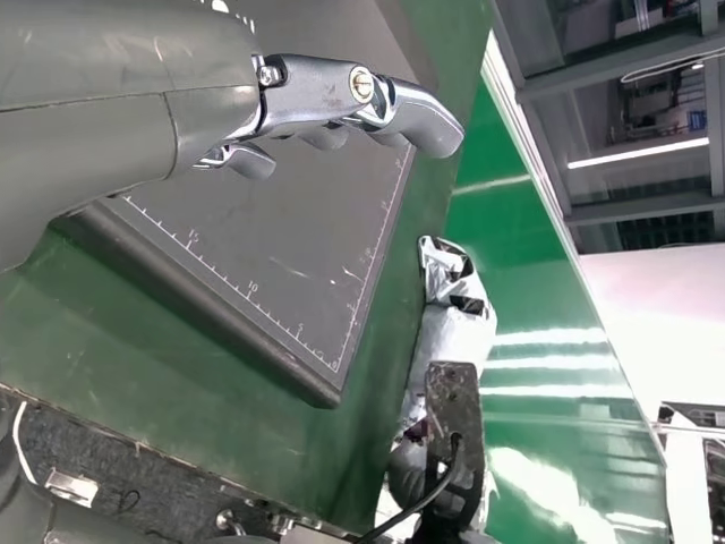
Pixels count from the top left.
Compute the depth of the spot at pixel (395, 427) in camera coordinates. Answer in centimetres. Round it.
45
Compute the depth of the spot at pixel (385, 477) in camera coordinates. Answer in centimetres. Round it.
44
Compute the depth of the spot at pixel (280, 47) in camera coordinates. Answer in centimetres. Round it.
30
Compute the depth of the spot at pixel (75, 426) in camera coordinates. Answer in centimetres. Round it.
22
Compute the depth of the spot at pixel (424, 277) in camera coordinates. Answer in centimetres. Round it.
51
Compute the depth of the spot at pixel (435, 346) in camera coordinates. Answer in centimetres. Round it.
49
